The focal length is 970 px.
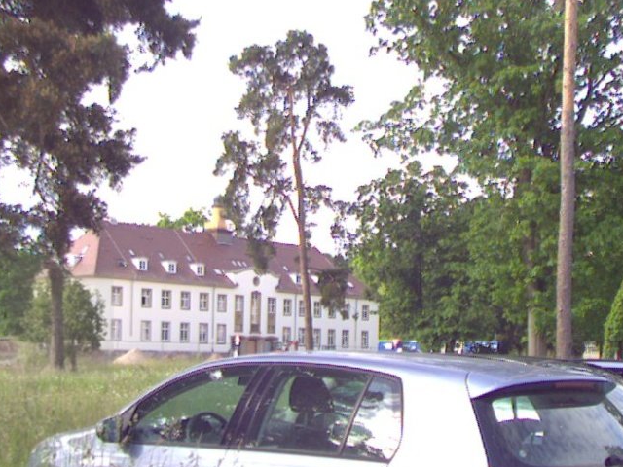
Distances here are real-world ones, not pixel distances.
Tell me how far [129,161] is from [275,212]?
5541 cm

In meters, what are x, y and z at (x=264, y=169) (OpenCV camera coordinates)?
(-3.14, -3.94, 64.71)

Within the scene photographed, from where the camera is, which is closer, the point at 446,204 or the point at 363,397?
the point at 363,397

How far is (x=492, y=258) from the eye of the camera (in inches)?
2259

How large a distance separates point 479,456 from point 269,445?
3.69ft

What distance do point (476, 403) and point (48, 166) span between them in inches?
293

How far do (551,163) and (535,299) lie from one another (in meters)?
7.63

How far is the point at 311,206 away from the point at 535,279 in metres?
17.1

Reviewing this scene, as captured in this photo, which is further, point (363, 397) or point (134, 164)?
point (134, 164)

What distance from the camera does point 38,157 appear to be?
10132 millimetres

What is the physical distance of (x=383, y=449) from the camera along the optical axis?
13.7 ft

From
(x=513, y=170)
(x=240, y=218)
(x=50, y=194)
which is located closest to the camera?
(x=50, y=194)

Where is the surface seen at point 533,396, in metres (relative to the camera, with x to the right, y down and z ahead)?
(0.95, 0.67, 4.12)

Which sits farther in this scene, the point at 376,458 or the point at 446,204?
the point at 446,204

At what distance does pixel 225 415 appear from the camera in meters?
4.84

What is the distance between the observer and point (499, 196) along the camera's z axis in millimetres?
54490

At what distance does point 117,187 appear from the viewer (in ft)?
31.5

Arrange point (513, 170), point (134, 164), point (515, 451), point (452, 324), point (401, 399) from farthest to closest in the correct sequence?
point (452, 324), point (513, 170), point (134, 164), point (401, 399), point (515, 451)

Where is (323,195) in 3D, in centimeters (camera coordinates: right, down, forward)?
(73, -231, 6348)

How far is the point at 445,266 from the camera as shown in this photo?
7936 centimetres

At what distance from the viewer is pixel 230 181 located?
6158 cm

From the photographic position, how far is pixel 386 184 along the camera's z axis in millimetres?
81342

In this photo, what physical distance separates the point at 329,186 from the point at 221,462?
60.5 metres
